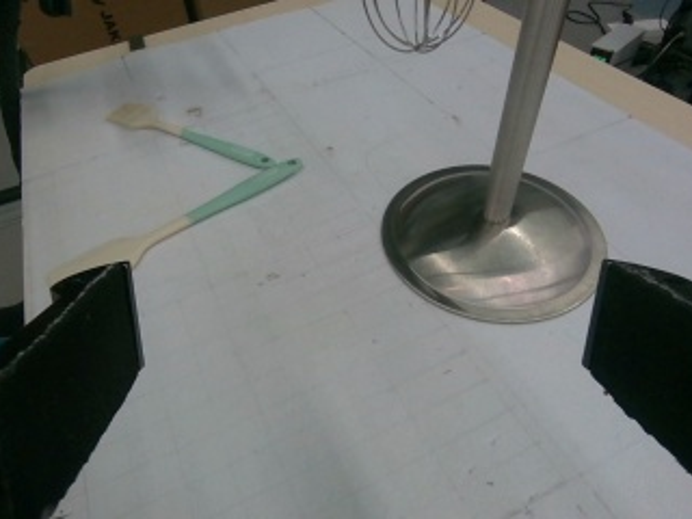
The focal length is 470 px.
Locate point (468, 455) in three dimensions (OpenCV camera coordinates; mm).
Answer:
(59, 96, 235)

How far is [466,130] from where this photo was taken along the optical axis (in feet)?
1.366

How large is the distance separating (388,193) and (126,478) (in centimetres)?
25.6

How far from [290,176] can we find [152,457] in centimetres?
23.3

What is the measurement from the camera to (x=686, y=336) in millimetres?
73

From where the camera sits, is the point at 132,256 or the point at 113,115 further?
the point at 113,115

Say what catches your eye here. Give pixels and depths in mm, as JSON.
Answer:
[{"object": "spatula", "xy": [210, 213], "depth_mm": 357}]

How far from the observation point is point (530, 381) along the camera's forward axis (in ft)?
0.854

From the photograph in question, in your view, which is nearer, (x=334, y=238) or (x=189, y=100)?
(x=334, y=238)

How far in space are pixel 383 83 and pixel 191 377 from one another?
13.69 inches

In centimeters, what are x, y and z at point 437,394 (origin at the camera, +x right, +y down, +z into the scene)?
(4.9, 7.3, 25.7)

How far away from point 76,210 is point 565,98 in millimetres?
442

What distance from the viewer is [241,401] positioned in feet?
0.843

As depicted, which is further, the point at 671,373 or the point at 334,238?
the point at 334,238

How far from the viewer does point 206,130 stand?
435 millimetres

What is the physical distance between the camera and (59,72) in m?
0.555

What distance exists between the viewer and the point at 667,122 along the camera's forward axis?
16.56 inches

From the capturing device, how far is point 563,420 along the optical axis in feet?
0.806
